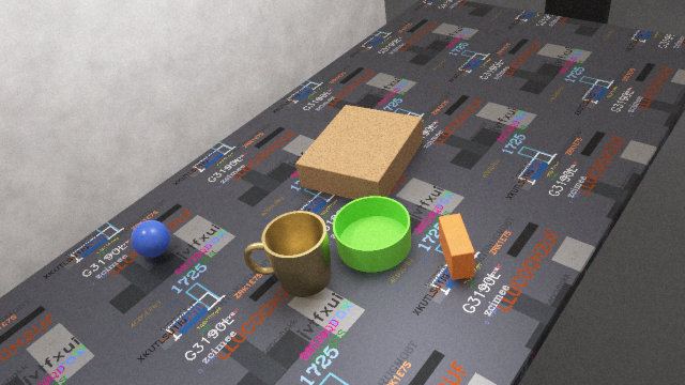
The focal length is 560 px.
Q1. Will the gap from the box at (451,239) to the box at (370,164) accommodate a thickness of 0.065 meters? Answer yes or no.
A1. Yes.

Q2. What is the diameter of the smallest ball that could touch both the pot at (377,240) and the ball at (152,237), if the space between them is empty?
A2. 0.255 meters.

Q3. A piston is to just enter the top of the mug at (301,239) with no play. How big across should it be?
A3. 0.078 meters.

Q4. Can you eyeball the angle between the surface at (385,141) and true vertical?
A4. 90 degrees.

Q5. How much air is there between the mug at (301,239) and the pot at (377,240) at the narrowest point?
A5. 0.015 meters.

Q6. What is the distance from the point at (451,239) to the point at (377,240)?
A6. 0.119 meters.

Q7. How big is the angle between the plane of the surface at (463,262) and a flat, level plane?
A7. 90 degrees.

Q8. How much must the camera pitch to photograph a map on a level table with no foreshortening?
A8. 49 degrees.

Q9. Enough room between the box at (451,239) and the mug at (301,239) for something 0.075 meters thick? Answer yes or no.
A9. Yes.

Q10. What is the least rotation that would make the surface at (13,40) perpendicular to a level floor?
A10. 0 degrees.

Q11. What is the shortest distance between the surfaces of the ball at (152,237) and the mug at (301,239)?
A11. 0.153 meters.

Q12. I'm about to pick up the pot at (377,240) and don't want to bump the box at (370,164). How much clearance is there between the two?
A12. 0.025 meters.

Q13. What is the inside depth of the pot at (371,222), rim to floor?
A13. 0.038 meters.

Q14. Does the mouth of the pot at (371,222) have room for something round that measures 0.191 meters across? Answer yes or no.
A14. No.

